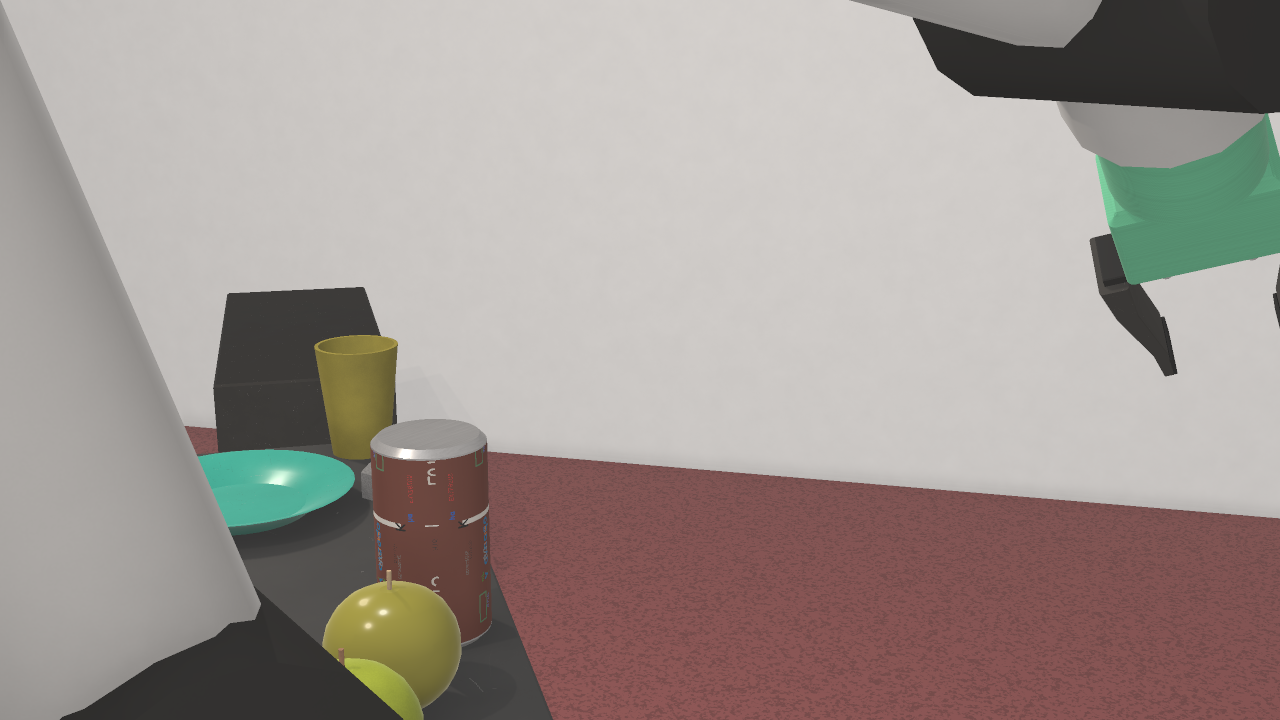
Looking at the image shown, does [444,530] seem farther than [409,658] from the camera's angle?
Yes

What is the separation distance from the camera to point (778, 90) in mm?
3264

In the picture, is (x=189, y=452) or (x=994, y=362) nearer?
(x=189, y=452)

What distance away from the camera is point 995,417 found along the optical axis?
3.331 m

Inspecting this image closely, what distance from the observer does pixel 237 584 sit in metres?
0.337

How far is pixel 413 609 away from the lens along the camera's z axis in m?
0.678

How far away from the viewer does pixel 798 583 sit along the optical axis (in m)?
2.846

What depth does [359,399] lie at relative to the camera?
1.075 metres

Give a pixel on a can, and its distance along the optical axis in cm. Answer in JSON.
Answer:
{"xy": [435, 514], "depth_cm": 74.0}

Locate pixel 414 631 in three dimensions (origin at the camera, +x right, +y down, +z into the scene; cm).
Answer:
(-11.3, 13.6, 67.0)

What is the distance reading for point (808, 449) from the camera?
3470mm

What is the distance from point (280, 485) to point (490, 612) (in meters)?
0.305

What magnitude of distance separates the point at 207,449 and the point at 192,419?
0.238 m

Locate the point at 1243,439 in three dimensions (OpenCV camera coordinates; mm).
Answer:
(1448, 191, 3200)

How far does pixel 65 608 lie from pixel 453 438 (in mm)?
456

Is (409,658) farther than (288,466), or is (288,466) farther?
(288,466)

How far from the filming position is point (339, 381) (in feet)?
3.512

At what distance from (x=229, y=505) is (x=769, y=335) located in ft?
8.293
